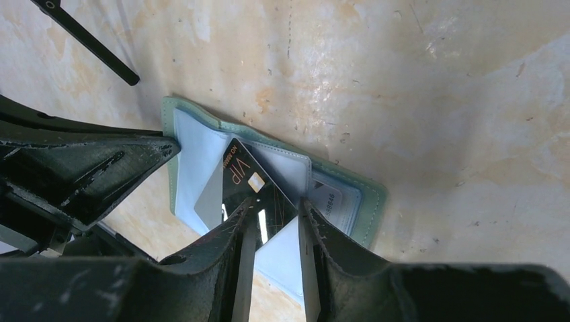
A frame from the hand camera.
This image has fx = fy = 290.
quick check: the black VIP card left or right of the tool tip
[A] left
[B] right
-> A
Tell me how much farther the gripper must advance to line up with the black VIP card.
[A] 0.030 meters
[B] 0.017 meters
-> B
